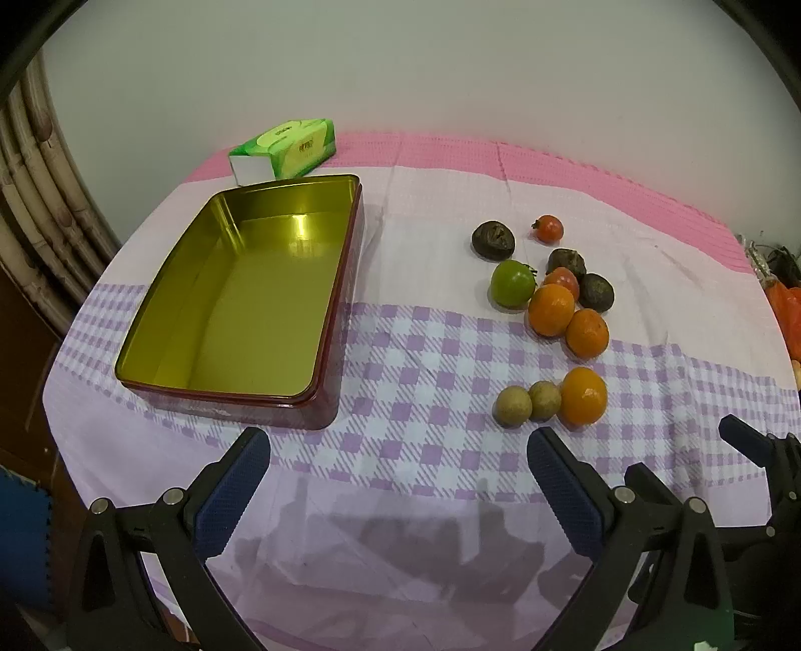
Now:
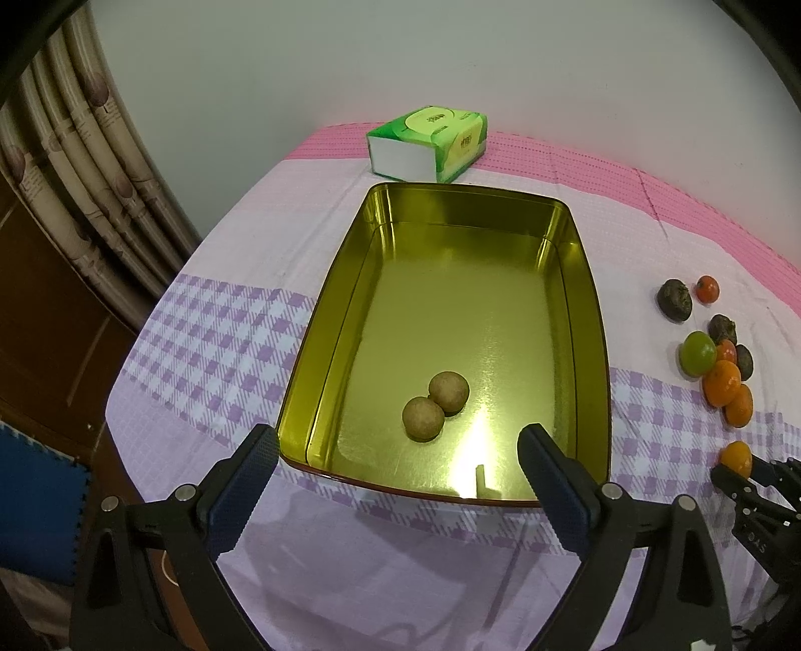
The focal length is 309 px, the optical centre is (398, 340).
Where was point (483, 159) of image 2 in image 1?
[332, 159]
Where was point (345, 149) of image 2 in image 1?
[228, 169]
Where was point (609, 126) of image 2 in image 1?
[463, 107]
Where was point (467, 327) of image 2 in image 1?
[266, 290]
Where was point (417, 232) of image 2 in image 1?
[252, 226]
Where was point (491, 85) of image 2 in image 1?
[349, 92]
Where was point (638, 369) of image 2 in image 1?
[425, 304]
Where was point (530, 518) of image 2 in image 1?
[295, 436]
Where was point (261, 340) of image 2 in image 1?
hidden
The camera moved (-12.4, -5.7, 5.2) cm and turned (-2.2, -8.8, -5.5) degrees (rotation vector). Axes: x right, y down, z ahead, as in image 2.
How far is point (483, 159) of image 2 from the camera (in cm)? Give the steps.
Same point in image 1: (332, 159)
Lens distortion: too large to triangulate
Depth: about 35.5 cm
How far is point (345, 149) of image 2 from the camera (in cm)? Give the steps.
Same point in image 1: (228, 169)
Lens distortion: too large to triangulate
Depth: about 40.3 cm
